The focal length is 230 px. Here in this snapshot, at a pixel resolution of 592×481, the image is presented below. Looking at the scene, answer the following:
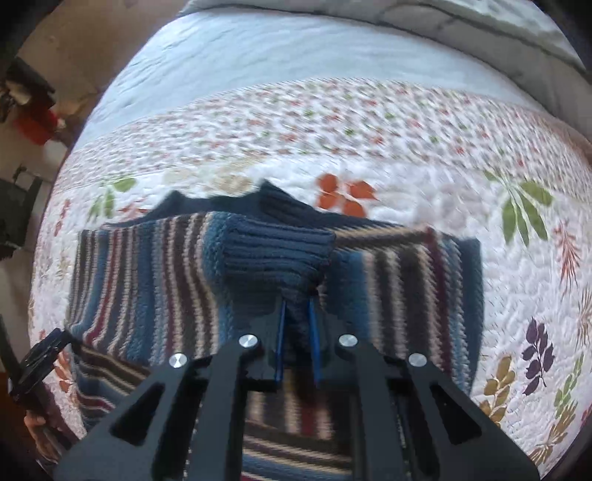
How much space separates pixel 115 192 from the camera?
29.0cm

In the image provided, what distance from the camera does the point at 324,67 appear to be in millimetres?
293

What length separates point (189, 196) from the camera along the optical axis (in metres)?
0.252

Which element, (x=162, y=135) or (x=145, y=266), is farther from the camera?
(x=162, y=135)

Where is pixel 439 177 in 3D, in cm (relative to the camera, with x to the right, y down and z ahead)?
(15.1, -7.0, 20.0)

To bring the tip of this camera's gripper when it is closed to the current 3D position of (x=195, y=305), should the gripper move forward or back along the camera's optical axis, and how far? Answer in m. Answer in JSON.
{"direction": "forward", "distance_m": 0.026}

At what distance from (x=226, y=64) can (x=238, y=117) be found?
22.9 centimetres

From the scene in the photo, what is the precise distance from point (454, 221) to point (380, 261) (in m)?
0.095

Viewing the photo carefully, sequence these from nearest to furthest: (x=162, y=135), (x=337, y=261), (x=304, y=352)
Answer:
1. (x=304, y=352)
2. (x=337, y=261)
3. (x=162, y=135)

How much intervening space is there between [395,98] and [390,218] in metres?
0.184

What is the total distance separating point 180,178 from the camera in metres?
0.268

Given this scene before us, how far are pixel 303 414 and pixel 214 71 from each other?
58.2 centimetres

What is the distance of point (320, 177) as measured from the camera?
22.8 centimetres

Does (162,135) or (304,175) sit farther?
(162,135)

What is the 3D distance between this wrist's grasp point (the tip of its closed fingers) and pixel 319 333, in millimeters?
45

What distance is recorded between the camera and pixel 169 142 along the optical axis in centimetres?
30.6

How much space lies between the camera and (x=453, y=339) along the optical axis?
0.455ft

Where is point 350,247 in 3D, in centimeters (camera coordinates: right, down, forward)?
(4.5, 0.4, 18.7)

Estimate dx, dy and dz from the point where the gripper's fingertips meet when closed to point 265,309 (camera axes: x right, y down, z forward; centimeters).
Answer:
(-2.1, 0.6, 1.2)

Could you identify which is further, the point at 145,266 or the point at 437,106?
the point at 437,106

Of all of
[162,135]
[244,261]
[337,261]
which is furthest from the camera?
[162,135]

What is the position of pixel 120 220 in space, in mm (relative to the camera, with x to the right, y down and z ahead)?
(-269, -35, 268)

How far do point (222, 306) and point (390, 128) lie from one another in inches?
10.09

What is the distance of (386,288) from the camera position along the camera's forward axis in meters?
0.167

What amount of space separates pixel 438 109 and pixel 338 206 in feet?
0.690

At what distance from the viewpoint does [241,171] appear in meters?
0.249

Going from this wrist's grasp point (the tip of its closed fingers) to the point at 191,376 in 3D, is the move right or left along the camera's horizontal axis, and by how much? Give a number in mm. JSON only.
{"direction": "left", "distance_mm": 37}
